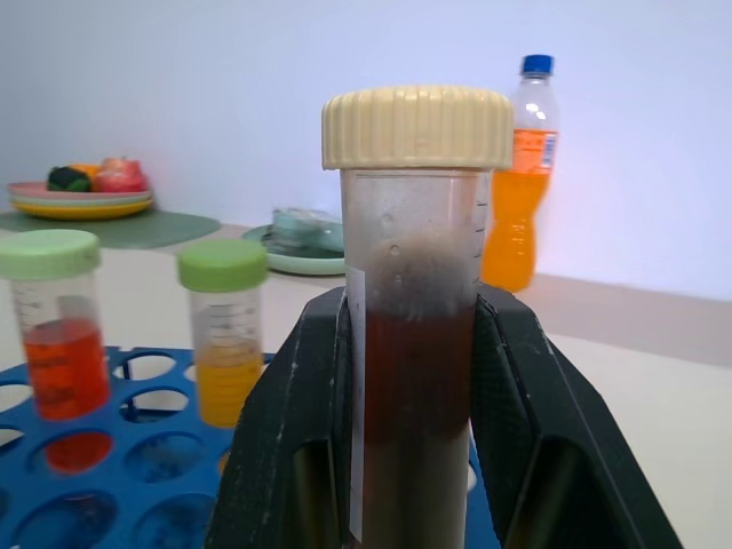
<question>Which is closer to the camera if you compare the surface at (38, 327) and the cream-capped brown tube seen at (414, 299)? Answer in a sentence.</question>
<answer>Between the surface at (38, 327) and the cream-capped brown tube seen at (414, 299), the one that comes first in depth is the cream-capped brown tube seen at (414, 299).</answer>
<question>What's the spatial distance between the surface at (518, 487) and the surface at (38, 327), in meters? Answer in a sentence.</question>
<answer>As the crow flies, the surface at (518, 487) to the surface at (38, 327) is 0.18 m.</answer>
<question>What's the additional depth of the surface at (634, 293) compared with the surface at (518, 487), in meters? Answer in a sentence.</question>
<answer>From the camera, the surface at (634, 293) is more distant than the surface at (518, 487) by 0.47 m.</answer>
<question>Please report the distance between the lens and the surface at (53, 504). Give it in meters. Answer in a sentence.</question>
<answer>Measured from the camera, the surface at (53, 504) is 0.15 m away.</answer>
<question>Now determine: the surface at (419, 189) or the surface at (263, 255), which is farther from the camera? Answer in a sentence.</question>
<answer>Measured from the camera, the farther of the surface at (419, 189) and the surface at (263, 255) is the surface at (263, 255).</answer>
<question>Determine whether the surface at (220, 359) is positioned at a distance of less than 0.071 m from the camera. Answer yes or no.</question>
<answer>No</answer>
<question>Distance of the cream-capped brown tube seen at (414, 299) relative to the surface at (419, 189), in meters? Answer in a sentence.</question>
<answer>The distance of the surface at (419, 189) from the cream-capped brown tube seen at (414, 299) is about 0.02 m.</answer>
